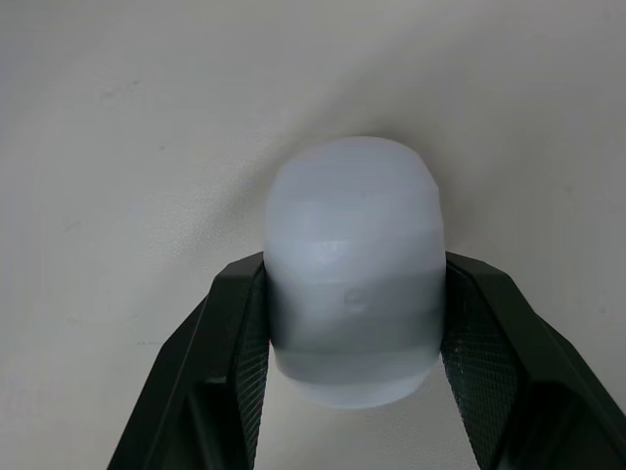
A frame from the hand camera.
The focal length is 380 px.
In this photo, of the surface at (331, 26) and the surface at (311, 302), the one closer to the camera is the surface at (311, 302).
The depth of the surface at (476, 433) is 7 centimetres.
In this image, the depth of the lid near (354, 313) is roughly 8 centimetres.
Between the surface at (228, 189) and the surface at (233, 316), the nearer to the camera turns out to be the surface at (233, 316).
